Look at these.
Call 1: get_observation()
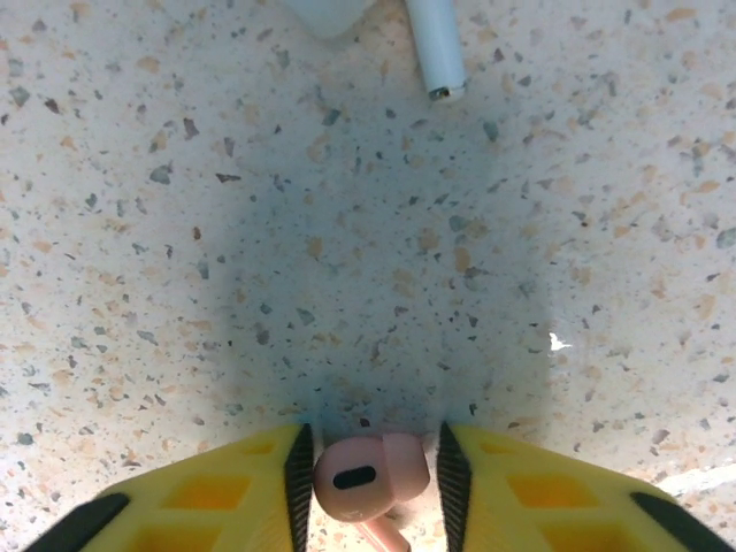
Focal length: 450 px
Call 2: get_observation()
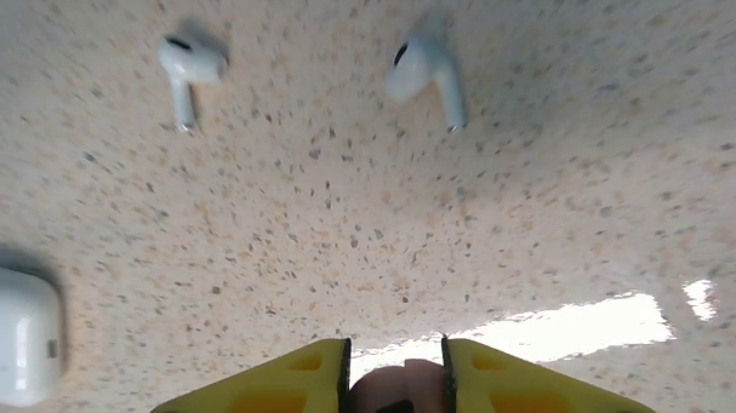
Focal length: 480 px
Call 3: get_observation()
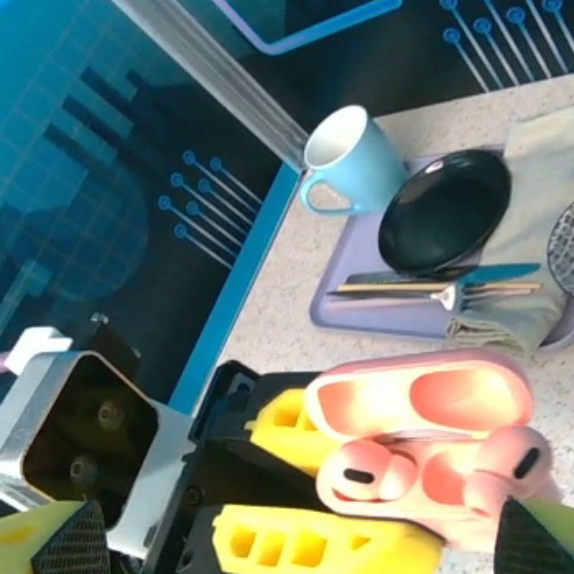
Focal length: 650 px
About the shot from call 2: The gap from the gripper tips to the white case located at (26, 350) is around 19 cm.
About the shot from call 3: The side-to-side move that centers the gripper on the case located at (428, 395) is 3 cm right.
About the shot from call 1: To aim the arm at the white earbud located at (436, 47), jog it 1 cm right and 7 cm up.
